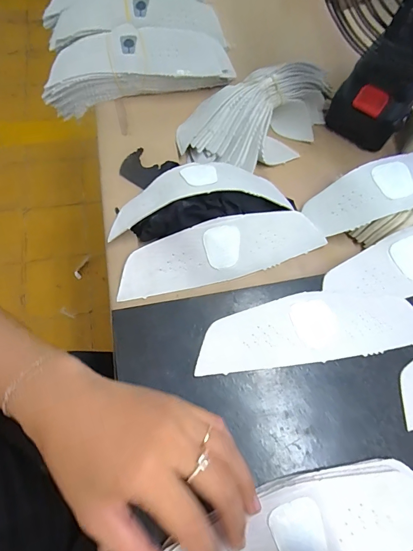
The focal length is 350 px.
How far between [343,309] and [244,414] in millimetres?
121

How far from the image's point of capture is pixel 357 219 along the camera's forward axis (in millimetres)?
337

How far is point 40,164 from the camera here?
125.4 centimetres

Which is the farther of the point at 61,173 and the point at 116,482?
the point at 61,173

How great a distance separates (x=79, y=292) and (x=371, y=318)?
981 mm

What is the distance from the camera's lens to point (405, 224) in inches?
12.87

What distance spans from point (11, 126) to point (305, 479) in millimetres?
1461

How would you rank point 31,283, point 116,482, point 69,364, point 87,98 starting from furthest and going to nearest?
point 31,283 > point 87,98 > point 69,364 > point 116,482

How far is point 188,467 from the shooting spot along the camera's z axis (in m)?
0.20

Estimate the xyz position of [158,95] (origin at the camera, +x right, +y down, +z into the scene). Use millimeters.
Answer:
(-56, -211, 417)

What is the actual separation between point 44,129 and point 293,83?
1.20m

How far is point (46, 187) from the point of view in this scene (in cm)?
121.3

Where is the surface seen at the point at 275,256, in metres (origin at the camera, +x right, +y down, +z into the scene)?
(0.066, -0.018, 0.341)

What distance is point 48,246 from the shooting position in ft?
3.77

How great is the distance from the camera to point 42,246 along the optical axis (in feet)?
3.76

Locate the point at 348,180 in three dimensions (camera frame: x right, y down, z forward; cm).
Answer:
(13.7, -9.2, 34.3)

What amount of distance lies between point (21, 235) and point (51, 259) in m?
0.13

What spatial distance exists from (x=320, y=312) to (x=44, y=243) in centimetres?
106.0

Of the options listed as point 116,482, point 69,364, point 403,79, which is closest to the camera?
point 116,482

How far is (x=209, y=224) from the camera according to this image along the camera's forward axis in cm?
31.5

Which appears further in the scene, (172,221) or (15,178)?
(15,178)

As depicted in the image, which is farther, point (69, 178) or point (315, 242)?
point (69, 178)

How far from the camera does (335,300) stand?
0.31m
